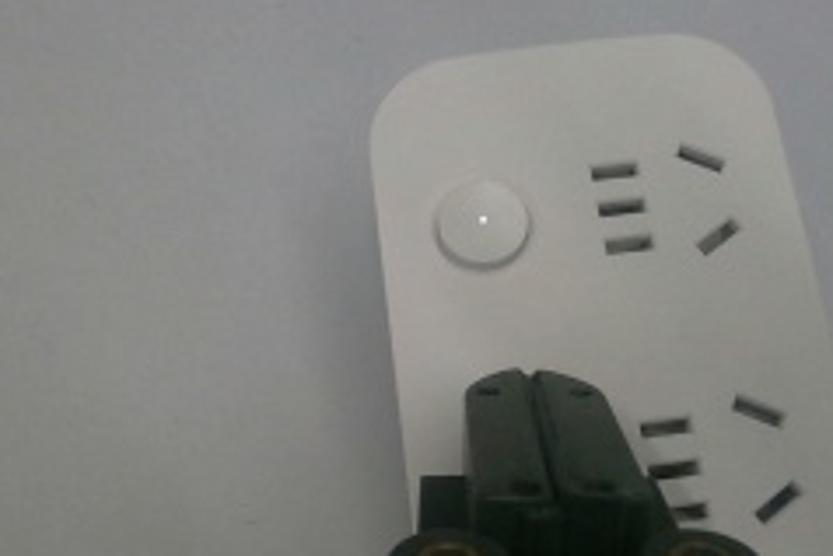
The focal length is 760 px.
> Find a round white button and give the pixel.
(484, 225)
